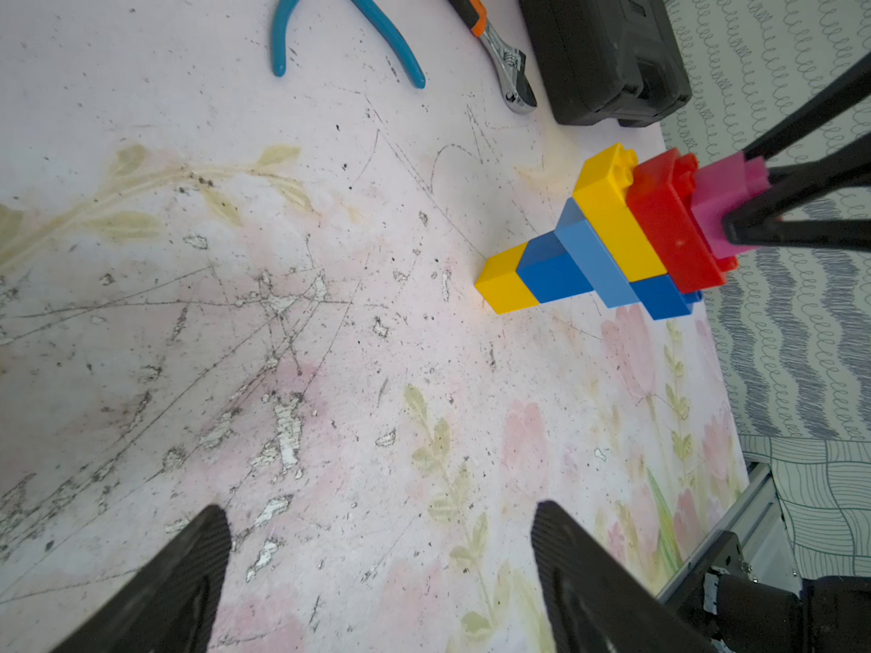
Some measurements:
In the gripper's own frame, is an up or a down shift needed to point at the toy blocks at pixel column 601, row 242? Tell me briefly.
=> It's up in the gripper's frame.
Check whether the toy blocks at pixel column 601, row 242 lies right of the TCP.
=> Yes.
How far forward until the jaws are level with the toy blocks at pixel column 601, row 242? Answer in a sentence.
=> Only counting the approach direction, the toy blocks at pixel column 601, row 242 is forward of the fingertip plane by 13.9 centimeters.
